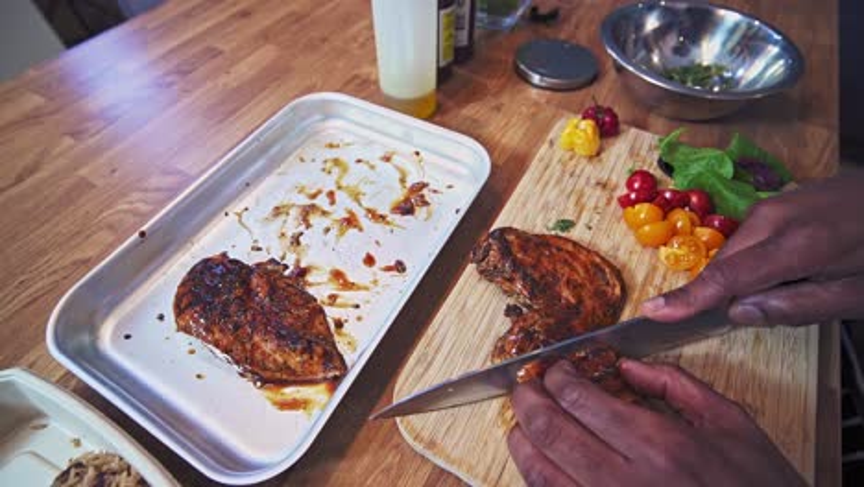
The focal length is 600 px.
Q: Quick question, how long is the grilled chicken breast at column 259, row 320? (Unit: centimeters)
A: I make the grilled chicken breast at column 259, row 320 about 12.8 centimeters.
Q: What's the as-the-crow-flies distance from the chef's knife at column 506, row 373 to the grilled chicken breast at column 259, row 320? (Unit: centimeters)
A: The distance is about 17.4 centimeters.
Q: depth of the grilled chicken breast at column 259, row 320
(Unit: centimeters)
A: Roughly 41.1 centimeters.
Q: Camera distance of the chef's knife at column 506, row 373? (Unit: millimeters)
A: Around 355 millimeters.
